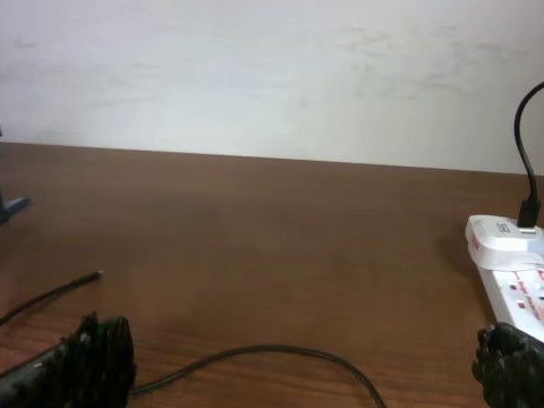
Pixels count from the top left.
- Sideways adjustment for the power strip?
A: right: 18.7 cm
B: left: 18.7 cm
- A
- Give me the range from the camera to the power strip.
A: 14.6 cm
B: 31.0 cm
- B
